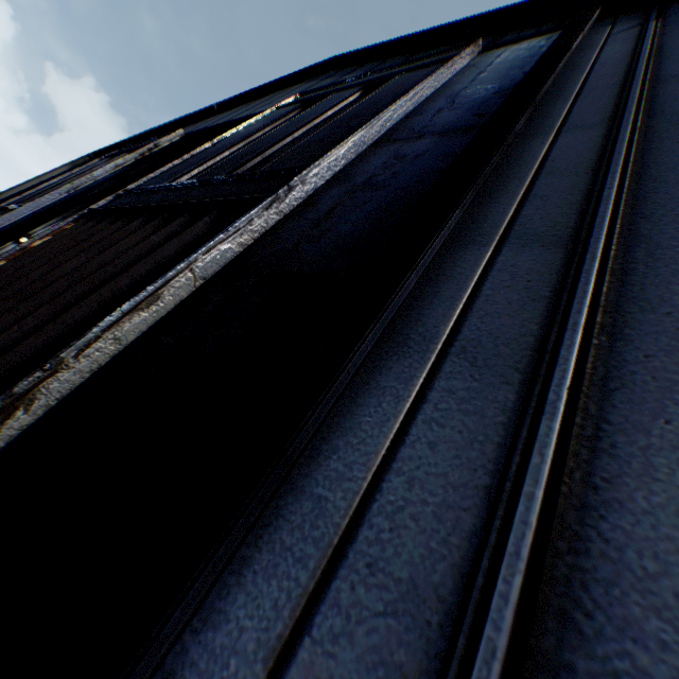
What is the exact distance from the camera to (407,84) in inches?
216

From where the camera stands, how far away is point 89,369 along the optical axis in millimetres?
2186

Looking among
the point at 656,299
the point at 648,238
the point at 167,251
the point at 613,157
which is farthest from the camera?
the point at 167,251

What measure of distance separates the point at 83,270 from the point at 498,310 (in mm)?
3860

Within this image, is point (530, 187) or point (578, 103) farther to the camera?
point (578, 103)

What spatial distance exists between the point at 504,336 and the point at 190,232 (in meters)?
2.99

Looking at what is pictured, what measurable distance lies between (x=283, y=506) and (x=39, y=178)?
22.3m

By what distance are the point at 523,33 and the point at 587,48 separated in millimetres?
3192

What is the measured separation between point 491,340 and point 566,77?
166 inches

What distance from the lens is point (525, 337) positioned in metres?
1.42

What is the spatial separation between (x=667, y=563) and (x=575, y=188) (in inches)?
82.5

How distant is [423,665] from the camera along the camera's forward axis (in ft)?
2.68

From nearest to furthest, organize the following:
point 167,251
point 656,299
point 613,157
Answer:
point 656,299 → point 613,157 → point 167,251

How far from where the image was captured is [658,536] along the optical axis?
0.86 m

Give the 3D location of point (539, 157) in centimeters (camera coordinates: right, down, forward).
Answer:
(152, -138, 258)

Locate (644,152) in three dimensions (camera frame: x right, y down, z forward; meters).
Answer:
(1.97, -1.21, 2.19)

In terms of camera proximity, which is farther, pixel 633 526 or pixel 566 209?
pixel 566 209

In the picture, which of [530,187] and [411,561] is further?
[530,187]

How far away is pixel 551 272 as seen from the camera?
65.1 inches

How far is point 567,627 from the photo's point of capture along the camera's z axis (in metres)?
0.79

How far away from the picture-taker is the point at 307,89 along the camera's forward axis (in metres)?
11.4

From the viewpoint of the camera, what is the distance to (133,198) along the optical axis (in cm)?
546

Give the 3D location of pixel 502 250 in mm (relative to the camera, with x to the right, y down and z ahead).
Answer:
(906, -493, 1890)
